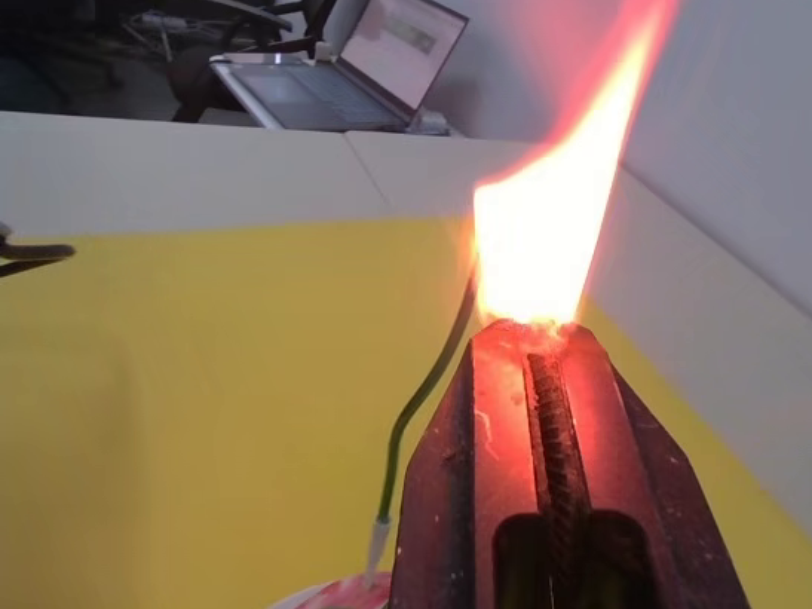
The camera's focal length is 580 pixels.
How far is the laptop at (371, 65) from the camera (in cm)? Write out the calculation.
True size ≈ 38.3 cm
Edges: (278, 120), (460, 14)
Size in the image = √((460 − 278)² + (120 − 14)²) = 211 px
Distance = focal length × true size / size in the image = 580 × 38.3 / 211 = 105.3 cm
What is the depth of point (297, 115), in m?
0.982
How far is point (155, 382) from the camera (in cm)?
29.7
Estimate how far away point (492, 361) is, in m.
0.080
